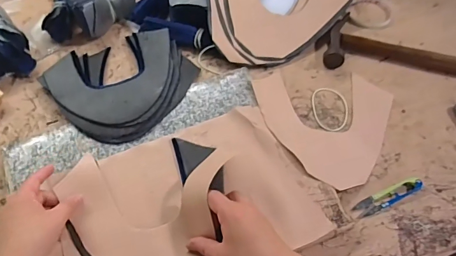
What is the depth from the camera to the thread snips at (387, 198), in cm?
49.5
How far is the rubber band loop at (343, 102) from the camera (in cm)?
58.4
